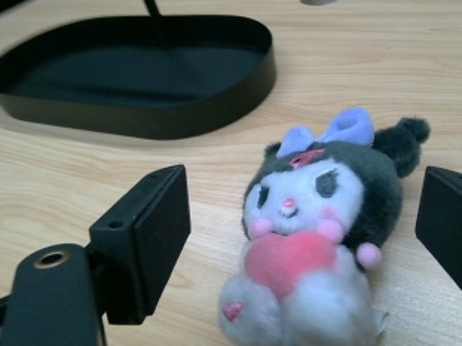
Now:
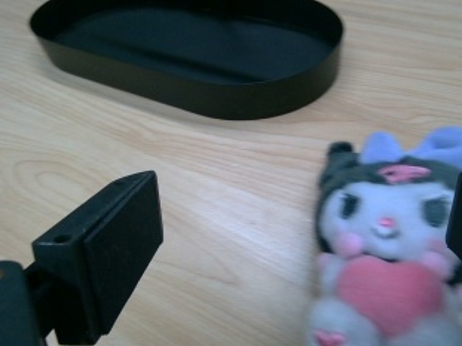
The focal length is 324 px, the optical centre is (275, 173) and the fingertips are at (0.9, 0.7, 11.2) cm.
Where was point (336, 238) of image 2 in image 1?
[250, 225]
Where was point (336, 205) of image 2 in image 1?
[254, 198]
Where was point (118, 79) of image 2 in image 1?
[69, 118]
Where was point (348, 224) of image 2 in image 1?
[261, 212]
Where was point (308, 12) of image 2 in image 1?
[241, 28]
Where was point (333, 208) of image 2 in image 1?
[251, 201]
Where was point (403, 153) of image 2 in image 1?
[312, 141]
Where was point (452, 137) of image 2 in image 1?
[351, 116]
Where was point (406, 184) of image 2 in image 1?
[304, 166]
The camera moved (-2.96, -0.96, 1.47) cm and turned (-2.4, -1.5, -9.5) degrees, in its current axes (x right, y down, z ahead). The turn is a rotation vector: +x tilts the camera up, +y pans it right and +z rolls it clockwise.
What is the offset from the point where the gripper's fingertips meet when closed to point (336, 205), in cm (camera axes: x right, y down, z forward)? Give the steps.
In image 1: (254, 198)
Lens distortion: small
Corrected for the turn = (254, 198) rotated by (2.4, 1.5, 9.5) degrees = (260, 181)
Shift in x = 260 - 336 = -76 px
Pixels from centre = 260 - 275 = -15 px
Depth = (focal length * move right - pixels from centre * move ahead) / shift = (324 * (-2.96) - (-15) * 1.47) / (-76) = (-959.04 - (-22.05)) / (-76) = -936.99 / (-76) = 12.3 cm
Right of the camera = (x - centre x) * depth / focal length = (336 - 275) * 12.3 / 324 = 2.3 cm
Down from the camera = (y - centre y) * depth / focal length = (205 - 173) * 12.3 / 324 = 1.2 cm
From the fingertips = (right, down, depth) - fingertips = (2.3, 1.2, 12.3) - (0.9, 0.7, 11.2) = (1.4, 0.5, 1.1) cm
If I closed now, would that point be between the fingertips? maybe
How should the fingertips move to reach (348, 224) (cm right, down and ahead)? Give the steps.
In image 1: (261, 212)
Lens distortion: small
Corrected for the turn = (261, 212) rotated by (2.4, 1.5, 9.5) degrees = (264, 196)
Shift in x = 264 - 348 = -84 px
Pixels from centre = 264 - 275 = -11 px
Depth = (focal length * move right - pixels from centre * move ahead) / shift = (324 * (-2.96) - (-11) * 1.47) / (-84) = (-959.04 - (-16.17)) / (-84) = -942.87 / (-84) = 11.2 cm
Right of the camera = (x - centre x) * depth / focal length = (348 - 275) * 11.2 / 324 = 2.5 cm
Down from the camera = (y - centre y) * depth / focal length = (224 - 173) * 11.2 / 324 = 1.8 cm
From the fingertips = (right, down, depth) - fingertips = (2.5, 1.8, 11.2) - (0.9, 0.7, 11.2) = (1.6, 1.1, 0.0) cm
If I closed now, would that point be between the fingertips? maybe
